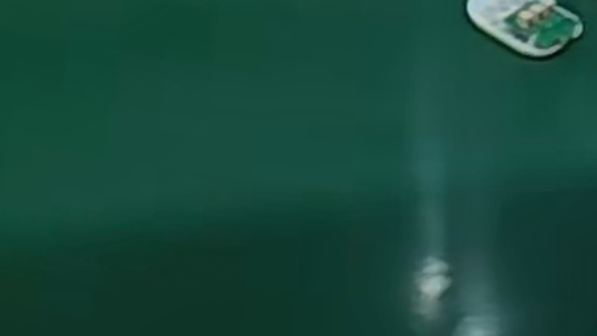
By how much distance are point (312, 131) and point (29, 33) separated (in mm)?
245

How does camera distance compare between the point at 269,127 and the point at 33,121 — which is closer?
the point at 33,121

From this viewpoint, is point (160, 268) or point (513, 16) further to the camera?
point (160, 268)

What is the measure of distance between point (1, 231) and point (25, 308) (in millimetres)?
58

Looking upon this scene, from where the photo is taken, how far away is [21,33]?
73.7 centimetres

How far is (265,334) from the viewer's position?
2.583 feet

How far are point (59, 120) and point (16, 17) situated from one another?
82mm

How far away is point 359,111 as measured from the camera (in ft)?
2.774

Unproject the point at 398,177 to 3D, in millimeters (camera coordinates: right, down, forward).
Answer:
(83, 8, 840)

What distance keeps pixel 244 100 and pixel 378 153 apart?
120mm

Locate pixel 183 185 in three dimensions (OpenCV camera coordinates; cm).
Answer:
(-9.2, 1.4, 80.0)

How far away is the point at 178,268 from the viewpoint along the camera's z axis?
782 mm

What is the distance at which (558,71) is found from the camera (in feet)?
1.708

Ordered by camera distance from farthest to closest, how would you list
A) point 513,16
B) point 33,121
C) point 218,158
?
point 218,158 → point 33,121 → point 513,16

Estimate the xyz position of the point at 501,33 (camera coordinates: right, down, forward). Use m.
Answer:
(0.106, -0.070, 0.536)

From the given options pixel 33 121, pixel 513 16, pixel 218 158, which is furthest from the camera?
pixel 218 158

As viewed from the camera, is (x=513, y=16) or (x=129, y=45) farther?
(x=129, y=45)

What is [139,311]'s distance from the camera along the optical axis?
75.7 centimetres

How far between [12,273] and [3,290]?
15mm

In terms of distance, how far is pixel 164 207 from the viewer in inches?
31.07

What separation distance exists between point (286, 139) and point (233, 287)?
0.439 ft

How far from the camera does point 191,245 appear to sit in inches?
31.17

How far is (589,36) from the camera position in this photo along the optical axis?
546mm
